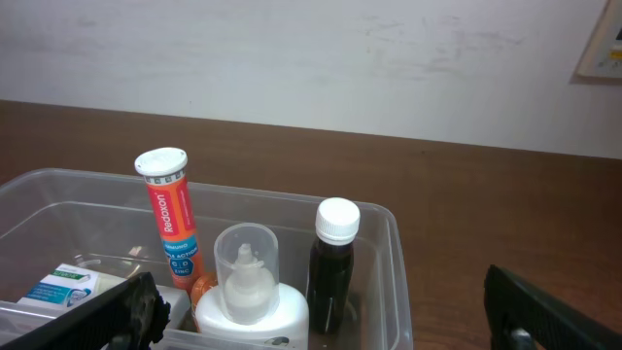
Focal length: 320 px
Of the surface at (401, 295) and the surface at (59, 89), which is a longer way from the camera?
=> surface at (59, 89)
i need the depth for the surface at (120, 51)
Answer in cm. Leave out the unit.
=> 62.3
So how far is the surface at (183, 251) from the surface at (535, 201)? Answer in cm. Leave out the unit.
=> 47.1
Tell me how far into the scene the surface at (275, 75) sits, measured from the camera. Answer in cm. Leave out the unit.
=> 60.4
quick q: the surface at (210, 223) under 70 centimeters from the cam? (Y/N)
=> Y
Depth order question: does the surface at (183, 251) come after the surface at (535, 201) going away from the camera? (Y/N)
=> N
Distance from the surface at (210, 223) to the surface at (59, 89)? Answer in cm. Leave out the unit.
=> 64.4
